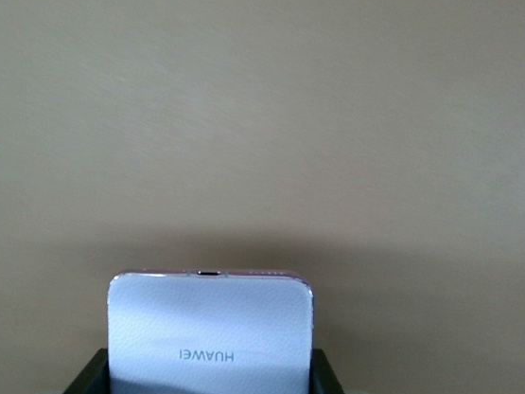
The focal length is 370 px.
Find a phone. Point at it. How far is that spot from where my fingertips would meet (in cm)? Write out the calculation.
Where the fingertips would meet: pixel (210, 361), depth ≈ 16.4 cm
Phone: pixel (210, 347), depth ≈ 12.8 cm
Forward = object depth - fingertip depth = 12.8 - 16.4 = -3.6 cm
Right of the fingertips ≈ 0.2 cm
Down from the fingertips ≈ -1.9 cm
Total distance = √(forward² + right² + down²) = √((-3.6)² + 0.2² + (-1.9)²) = 4.1 cm
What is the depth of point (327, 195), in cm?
21.3
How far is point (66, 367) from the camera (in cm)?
22.3
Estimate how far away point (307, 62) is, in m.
0.204
